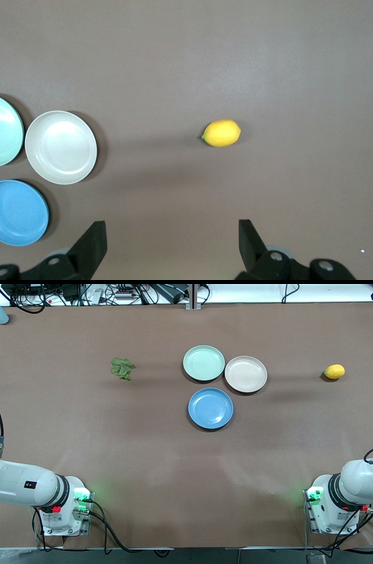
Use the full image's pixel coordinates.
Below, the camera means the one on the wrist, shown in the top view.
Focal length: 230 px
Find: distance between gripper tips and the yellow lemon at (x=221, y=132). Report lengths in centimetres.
37.5cm.
